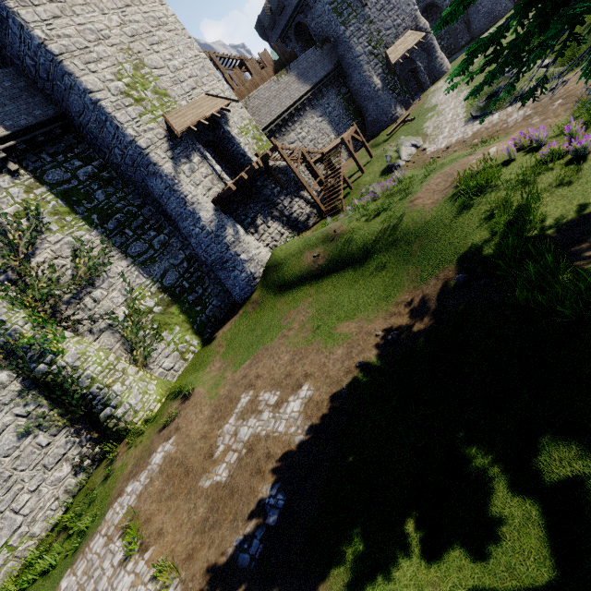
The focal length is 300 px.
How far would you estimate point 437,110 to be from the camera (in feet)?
79.9

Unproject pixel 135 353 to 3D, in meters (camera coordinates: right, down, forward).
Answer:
(-8.47, 3.05, 15.62)

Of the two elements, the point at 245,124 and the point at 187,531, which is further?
the point at 245,124

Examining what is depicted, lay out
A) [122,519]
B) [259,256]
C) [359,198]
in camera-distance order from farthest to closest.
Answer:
[359,198] → [259,256] → [122,519]

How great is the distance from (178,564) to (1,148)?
18.2 metres

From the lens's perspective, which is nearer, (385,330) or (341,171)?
(385,330)

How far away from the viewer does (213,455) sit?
10117mm

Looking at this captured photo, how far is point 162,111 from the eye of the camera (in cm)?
1688

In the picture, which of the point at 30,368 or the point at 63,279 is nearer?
the point at 30,368

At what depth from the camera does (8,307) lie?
12.5 m

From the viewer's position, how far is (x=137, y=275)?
1681 centimetres

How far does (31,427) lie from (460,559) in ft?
52.1

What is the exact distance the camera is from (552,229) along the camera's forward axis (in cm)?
718

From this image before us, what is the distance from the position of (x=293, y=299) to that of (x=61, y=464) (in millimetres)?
12754

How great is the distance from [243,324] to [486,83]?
14812 mm

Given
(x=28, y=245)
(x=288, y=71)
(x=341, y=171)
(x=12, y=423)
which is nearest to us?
(x=12, y=423)

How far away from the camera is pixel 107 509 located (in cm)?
1096

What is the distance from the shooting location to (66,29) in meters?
14.2

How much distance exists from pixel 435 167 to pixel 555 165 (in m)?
6.46

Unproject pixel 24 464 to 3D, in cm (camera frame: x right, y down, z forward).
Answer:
(-1118, 695, 1219)

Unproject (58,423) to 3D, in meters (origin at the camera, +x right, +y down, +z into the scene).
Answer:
(-10.51, 5.68, 13.12)

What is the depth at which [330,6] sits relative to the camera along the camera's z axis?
1079 inches

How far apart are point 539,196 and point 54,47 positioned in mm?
20577
